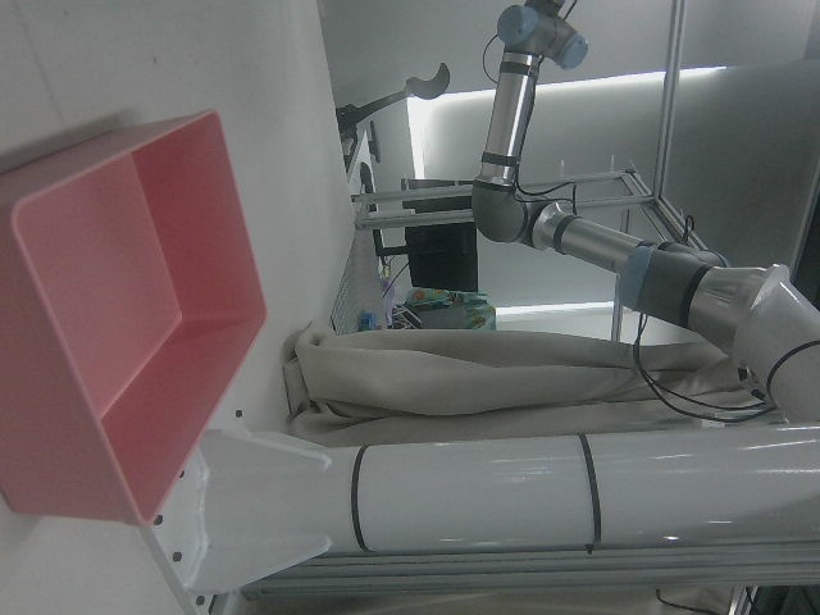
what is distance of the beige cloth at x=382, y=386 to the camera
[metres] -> 1.025 m.
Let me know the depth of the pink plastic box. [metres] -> 0.594 m.
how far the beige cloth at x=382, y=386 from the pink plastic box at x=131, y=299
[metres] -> 0.510 m.
